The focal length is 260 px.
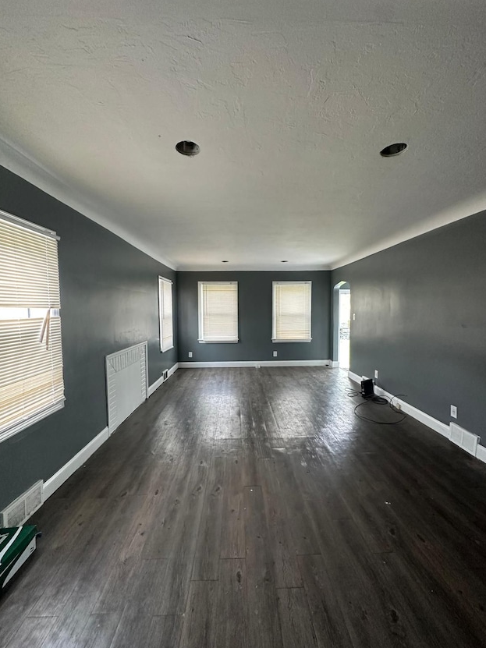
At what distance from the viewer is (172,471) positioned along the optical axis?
2279 mm

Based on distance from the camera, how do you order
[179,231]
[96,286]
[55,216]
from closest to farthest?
1. [55,216]
2. [96,286]
3. [179,231]

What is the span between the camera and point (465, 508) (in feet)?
5.94

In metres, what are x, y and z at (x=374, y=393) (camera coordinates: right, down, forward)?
(2.19, 1.16, 4.26)

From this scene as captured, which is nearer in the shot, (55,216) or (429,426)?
(55,216)

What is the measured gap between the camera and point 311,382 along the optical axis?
508 centimetres

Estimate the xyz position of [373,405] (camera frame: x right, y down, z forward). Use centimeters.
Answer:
(196, 122, 384)

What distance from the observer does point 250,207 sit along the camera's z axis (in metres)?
2.50

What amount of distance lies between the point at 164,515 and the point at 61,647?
0.73 meters

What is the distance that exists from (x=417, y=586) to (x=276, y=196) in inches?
107

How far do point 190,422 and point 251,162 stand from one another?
2905 millimetres

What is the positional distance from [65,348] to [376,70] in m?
2.65

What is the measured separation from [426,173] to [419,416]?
2810mm

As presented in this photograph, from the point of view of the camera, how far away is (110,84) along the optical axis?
3.69 feet

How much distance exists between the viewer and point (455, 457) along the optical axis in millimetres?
2452

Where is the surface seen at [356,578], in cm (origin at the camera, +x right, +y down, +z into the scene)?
(60, 133, 134)

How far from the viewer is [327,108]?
1.25 metres

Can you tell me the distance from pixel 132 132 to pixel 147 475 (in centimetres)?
251

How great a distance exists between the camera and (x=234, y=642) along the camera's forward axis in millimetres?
1085

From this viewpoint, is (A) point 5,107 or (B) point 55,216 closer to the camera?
(A) point 5,107

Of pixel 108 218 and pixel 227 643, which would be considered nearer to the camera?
pixel 227 643

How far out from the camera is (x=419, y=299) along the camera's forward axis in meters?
3.21

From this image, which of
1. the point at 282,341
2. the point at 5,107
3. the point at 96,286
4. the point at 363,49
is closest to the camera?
the point at 363,49
